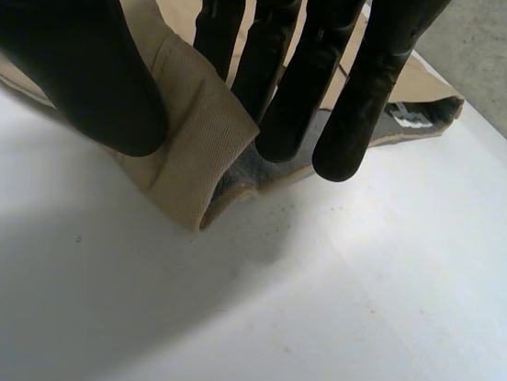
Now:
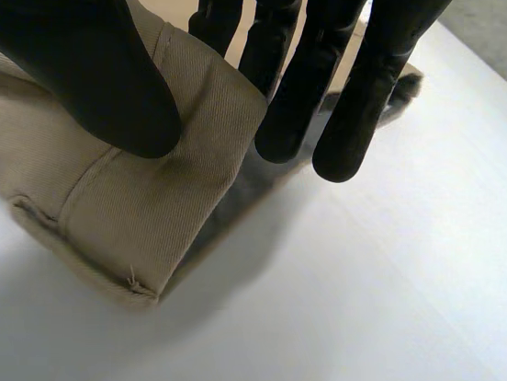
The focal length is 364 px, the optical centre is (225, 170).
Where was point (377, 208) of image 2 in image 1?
[436, 331]
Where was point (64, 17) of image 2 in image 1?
on the gripper
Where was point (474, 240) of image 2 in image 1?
out of view
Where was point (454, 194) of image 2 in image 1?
out of view
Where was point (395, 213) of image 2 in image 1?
[459, 341]
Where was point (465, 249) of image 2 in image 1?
out of view
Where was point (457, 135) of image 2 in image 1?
out of view
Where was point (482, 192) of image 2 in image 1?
out of view
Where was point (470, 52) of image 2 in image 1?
out of view
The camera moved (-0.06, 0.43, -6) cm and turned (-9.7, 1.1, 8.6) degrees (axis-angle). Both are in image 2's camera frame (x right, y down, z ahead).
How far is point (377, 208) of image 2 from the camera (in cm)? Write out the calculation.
In image 1: (436, 331)
Lens distortion: small
Corrected for the turn = (436, 331) rotated by (9.7, -1.1, -8.6) degrees = (432, 231)
Shift in x = 432 − 377 = 55 px
Pixels from centre = 432 − 225 = 207 px
Depth = (focal length × move right − pixels from centre × move ahead) / shift = (364 × (-0.06) − 207 × (-6)) / 55 = (-21.84 − (-1242)) / 55 = 1220.16 / 55 = 22.2 cm
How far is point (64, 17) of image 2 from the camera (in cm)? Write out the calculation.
In image 1: it moves with the camera, so can't triangulate
Depth by eye ≈ 6.0 cm
